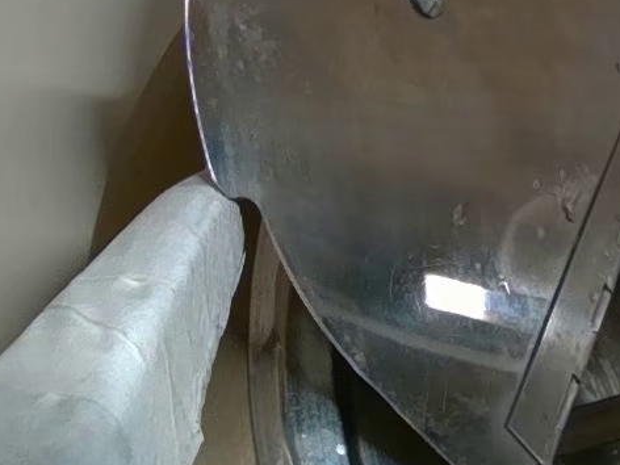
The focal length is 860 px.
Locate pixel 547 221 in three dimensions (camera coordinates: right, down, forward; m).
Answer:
(0.052, -0.003, 0.182)

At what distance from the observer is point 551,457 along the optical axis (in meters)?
0.167

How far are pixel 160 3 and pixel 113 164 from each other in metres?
0.038

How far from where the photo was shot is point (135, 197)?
15.9 centimetres

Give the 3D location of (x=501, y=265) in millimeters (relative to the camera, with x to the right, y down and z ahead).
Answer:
(39, 7, 171)

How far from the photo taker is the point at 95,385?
0.095m

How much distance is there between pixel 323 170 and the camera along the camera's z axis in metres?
0.143

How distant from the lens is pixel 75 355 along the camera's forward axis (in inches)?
3.92

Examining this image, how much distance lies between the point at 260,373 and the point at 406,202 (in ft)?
0.130

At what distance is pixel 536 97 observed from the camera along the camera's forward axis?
18.4 cm

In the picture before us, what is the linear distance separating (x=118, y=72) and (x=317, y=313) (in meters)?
0.065

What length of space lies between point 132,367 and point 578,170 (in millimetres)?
126

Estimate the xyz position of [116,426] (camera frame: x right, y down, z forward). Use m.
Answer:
(-0.019, 0.020, 0.094)

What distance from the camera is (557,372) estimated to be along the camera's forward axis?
17.3 centimetres

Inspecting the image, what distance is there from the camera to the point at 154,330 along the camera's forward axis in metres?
0.105

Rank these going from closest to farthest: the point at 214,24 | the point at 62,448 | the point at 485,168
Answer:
the point at 62,448 → the point at 214,24 → the point at 485,168

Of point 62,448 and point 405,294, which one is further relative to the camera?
point 405,294

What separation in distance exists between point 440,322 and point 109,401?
7.8cm

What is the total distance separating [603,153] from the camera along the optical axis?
19.8cm

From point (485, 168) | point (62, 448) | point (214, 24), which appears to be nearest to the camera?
point (62, 448)

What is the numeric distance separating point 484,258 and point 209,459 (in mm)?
64

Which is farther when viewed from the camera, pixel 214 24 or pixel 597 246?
pixel 597 246

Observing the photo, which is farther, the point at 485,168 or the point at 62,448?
the point at 485,168
